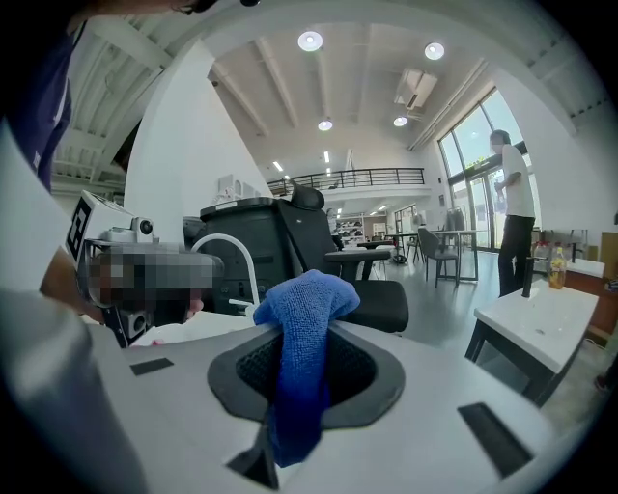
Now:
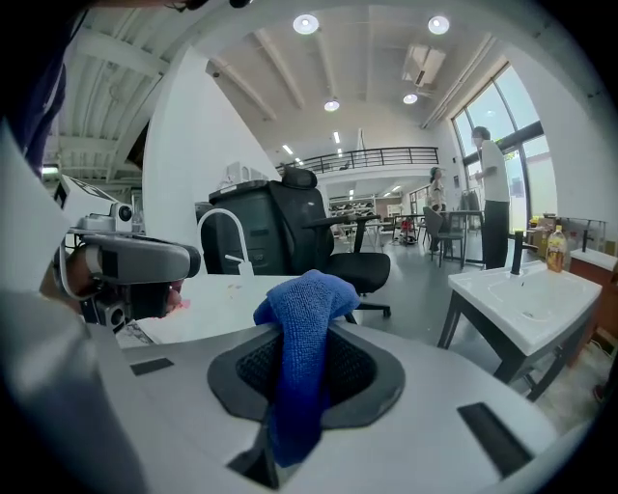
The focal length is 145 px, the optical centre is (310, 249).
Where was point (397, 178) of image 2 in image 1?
[384, 198]
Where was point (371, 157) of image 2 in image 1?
[360, 177]
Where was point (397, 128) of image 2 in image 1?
[385, 150]
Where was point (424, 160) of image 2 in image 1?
[410, 180]
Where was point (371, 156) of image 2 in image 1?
[360, 176]
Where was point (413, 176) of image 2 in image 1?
[400, 195]
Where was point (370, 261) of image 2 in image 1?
[384, 292]
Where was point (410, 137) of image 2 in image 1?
[397, 158]
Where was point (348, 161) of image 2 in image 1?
[337, 181]
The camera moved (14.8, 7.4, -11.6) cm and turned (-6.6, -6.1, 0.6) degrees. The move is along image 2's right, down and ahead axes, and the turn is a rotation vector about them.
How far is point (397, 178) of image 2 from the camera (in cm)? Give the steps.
Match in image 1: (384, 198)
Lens distortion: too large to triangulate
Depth ≈ 508.1 cm
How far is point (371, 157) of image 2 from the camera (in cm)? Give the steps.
Match in image 1: (360, 177)
Lens distortion: too large to triangulate
Depth ≈ 504.5 cm
